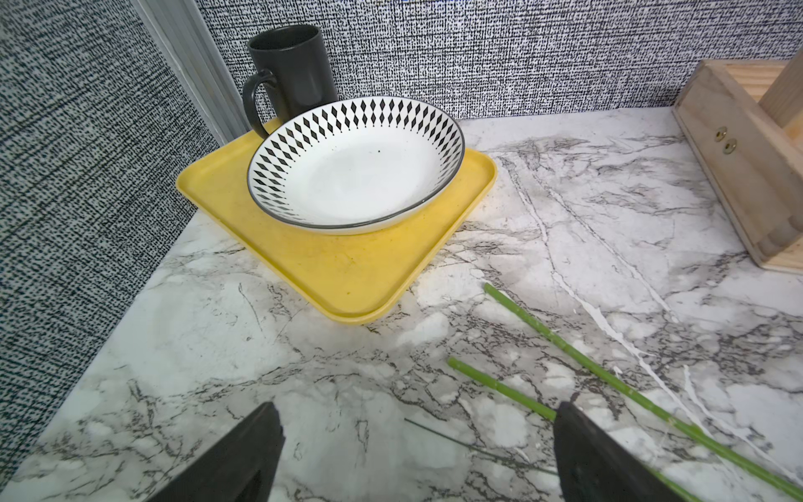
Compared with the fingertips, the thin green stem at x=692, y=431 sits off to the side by 0.149 metres right.
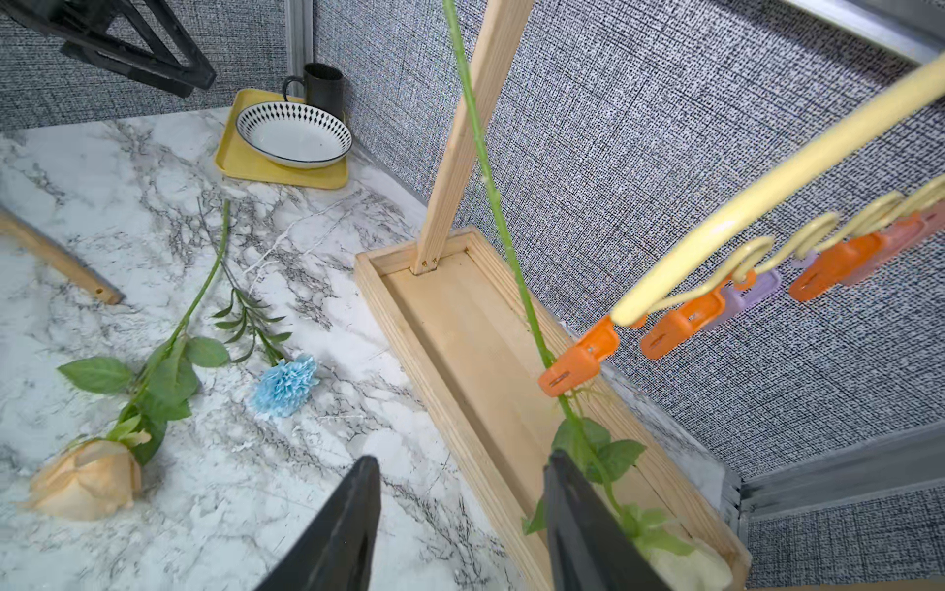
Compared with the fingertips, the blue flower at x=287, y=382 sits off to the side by 0.191 metres left.
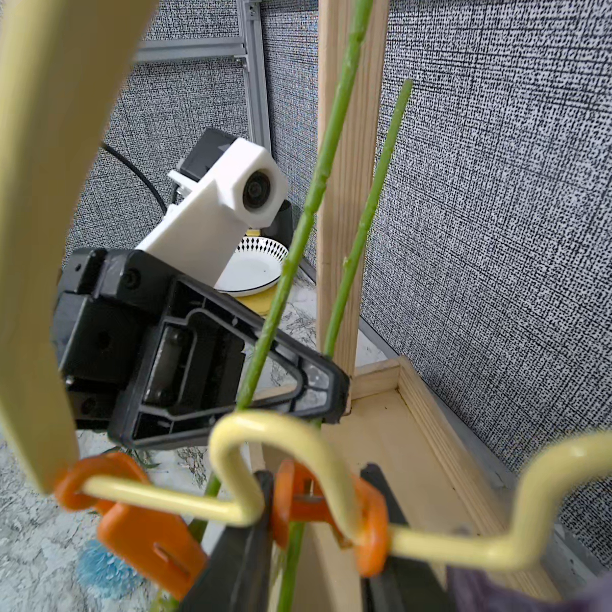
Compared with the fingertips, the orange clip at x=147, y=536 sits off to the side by 0.055 metres left.
